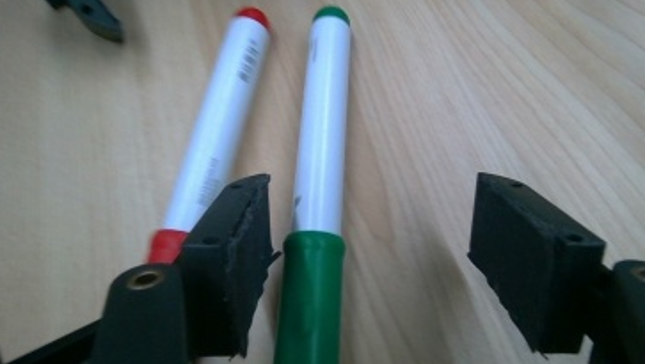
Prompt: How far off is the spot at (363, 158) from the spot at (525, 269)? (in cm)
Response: About 6.7 cm.

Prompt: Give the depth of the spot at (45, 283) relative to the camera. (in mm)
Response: Roughly 117 mm.

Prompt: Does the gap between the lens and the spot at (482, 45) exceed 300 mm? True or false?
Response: false

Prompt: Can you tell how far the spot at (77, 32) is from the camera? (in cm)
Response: 16.1 cm, roughly.

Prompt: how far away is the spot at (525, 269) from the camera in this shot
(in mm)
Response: Somewhere near 71 mm.

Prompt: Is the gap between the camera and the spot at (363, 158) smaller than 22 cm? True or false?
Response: true

